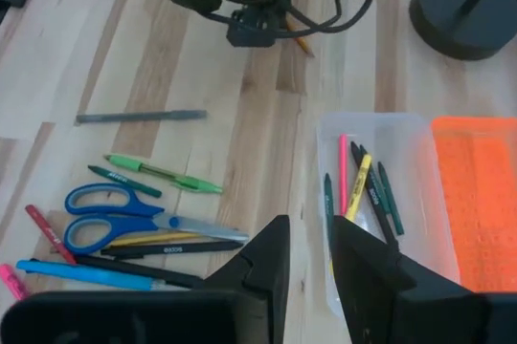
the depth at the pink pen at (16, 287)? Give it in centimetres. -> As far as I can tell, the pink pen at (16, 287) is 29.9 cm from the camera.
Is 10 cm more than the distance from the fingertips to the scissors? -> no
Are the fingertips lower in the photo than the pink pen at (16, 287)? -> No.
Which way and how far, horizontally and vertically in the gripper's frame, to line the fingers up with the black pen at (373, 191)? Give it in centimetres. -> In gripper coordinates, pointing the fingers straight at the black pen at (373, 191) calls for a shift of 9.6 cm to the right and 8.7 cm down.
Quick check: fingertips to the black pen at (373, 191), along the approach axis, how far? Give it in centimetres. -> The gripper's remaining advance to be level with the black pen at (373, 191) is 23.0 cm.
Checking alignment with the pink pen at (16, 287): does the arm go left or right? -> Aligning the TCP with the pink pen at (16, 287) requires a shift to the left.
